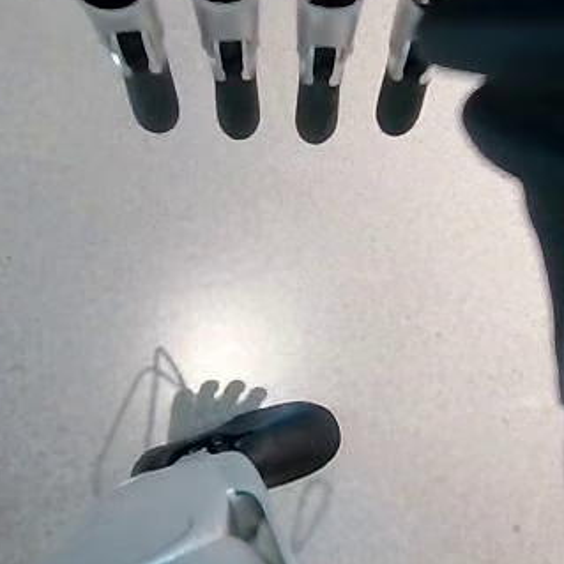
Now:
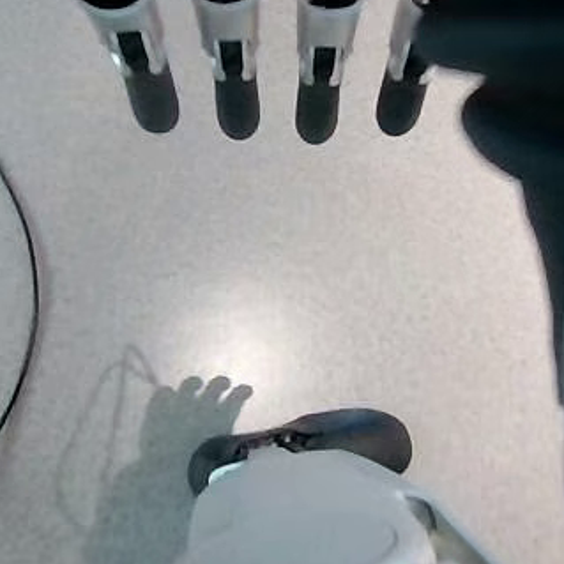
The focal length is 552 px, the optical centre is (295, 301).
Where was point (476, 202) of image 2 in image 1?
[382, 193]
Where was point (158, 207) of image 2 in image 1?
[74, 238]
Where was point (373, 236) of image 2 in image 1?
[287, 238]
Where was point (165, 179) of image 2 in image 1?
[77, 209]
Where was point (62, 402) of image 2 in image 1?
[2, 438]
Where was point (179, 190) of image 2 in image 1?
[93, 218]
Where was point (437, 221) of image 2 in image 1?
[347, 217]
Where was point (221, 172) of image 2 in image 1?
[133, 195]
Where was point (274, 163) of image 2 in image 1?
[184, 180]
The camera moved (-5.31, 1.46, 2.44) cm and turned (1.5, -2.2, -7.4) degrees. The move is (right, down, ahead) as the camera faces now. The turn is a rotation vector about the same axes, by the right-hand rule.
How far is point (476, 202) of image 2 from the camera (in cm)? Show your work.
Match in image 1: (382, 193)
Lens distortion: small
Without the rotation = (382, 193) rotated by (-1.5, 2.2, 7.4) degrees = (416, 221)
Shift in x = 416 − 476 = -60 px
Pixels from centre = 416 − 295 = 121 px
Depth = (focal length × move right − pixels from centre × move ahead) / shift = (552 × (-5.31) − 121 × 2.44) / (-60) = (-2931.12 − 295.24) / (-60) = -3226.36 / (-60) = 53.8 cm
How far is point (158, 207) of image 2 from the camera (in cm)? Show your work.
Match in image 1: (74, 238)
Lens distortion: small
Without the rotation = (74, 238) rotated by (-1.5, 2.2, 7.4) degrees = (108, 227)
Shift in x = 108 − 158 = -50 px
Pixels from centre = 108 − 295 = -187 px
Depth = (focal length × move right − pixels from centre × move ahead) / shift = (552 × (-5.31) − (-187) × 2.44) / (-50) = (-2931.12 − (-456.28)) / (-50) = -2474.84 / (-50) = 49.5 cm
